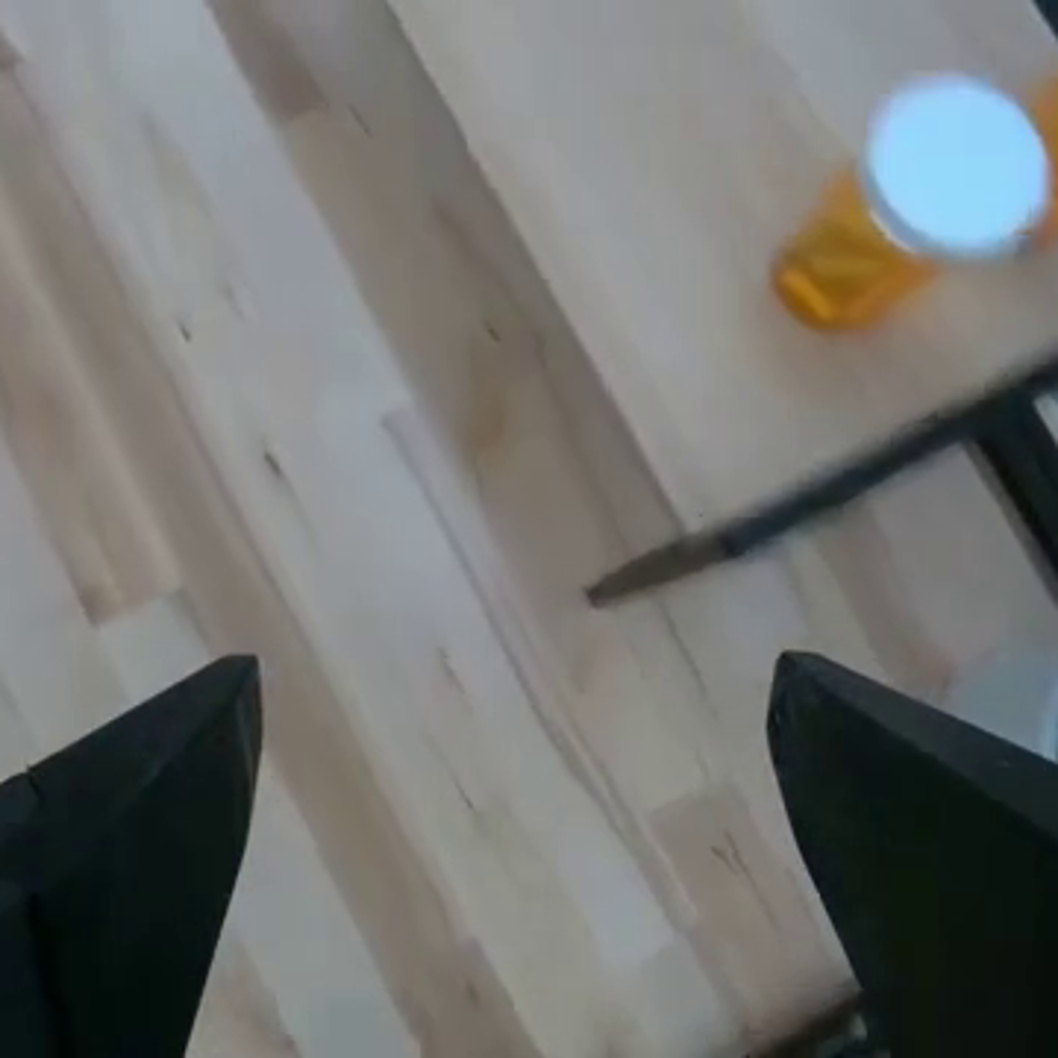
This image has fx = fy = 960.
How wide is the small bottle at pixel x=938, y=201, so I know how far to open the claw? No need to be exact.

The small bottle at pixel x=938, y=201: about 4 cm.

